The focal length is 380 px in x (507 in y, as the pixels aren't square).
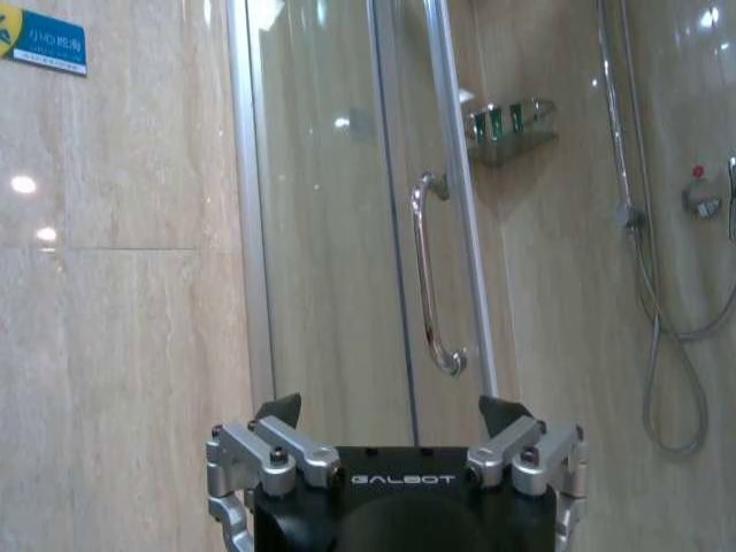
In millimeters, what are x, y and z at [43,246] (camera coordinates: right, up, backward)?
(-453, 36, -510)

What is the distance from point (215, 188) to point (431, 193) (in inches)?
17.21

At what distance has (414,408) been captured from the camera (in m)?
0.386

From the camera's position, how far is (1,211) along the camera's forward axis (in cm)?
49.2

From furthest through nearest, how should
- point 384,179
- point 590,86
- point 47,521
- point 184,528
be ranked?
1. point 590,86
2. point 184,528
3. point 47,521
4. point 384,179

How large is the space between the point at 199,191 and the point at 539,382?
2.940 feet

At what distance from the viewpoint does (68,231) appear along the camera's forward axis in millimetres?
528

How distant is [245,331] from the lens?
2.143ft

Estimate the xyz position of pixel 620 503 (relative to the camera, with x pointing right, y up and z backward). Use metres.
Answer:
(0.563, -0.381, -0.865)

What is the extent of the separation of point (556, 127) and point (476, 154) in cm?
20.8

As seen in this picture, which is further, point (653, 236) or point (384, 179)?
point (653, 236)

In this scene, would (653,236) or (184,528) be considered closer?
(184,528)

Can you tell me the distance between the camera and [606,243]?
91.1 cm

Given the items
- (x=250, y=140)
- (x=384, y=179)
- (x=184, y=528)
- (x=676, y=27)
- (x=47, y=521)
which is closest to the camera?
(x=384, y=179)

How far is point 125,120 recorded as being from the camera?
0.586 meters

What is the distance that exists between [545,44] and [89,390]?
1156mm

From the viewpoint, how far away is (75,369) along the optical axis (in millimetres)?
514

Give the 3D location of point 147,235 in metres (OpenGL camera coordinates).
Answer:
(-0.355, 0.054, -0.585)

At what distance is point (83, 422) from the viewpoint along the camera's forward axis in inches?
20.16

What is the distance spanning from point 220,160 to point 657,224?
36.16 inches

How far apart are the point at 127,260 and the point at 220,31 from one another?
1.176 ft

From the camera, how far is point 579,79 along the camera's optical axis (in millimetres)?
958

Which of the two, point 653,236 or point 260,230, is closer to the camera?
point 260,230
